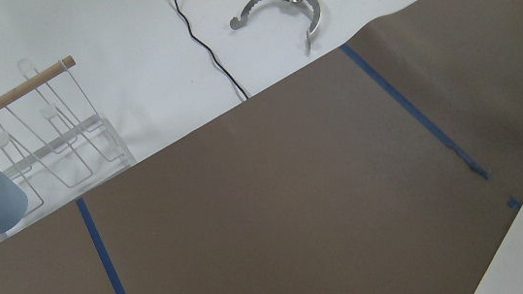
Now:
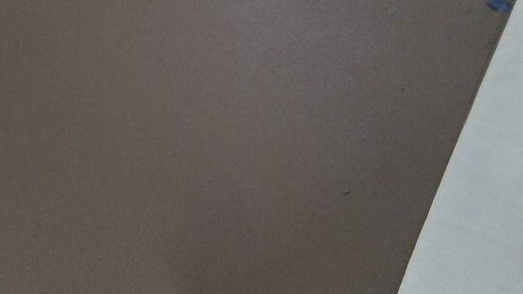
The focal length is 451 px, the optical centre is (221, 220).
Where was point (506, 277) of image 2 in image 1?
out of view
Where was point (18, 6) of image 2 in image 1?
[238, 168]
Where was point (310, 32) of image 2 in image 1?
[404, 206]
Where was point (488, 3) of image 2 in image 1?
[508, 202]
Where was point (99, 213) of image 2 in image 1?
[284, 292]
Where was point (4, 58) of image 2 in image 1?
[231, 198]
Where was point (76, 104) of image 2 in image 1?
[271, 230]
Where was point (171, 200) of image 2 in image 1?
[323, 290]
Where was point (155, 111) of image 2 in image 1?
[315, 240]
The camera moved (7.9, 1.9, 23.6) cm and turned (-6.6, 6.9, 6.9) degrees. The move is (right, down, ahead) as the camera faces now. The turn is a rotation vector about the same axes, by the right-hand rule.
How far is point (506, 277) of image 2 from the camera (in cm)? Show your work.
Match in image 1: out of view, so can't triangulate
Depth ≈ 20.5 cm
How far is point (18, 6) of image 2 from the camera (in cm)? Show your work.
Match in image 1: (238, 168)
Lens distortion: small
Corrected for the turn = (238, 168) rotated by (6.6, -6.9, -6.9) degrees = (174, 116)
Shift in x = 174 - 18 = 156 px
Pixels from centre = 174 - 221 = -47 px
Depth = (focal length * move right - pixels from centre * move ahead) / shift = (451 * 7.9 - (-47) * 23.6) / 156 = (3562.9 - (-1109.2)) / 156 = 4672.1 / 156 = 29.9 cm
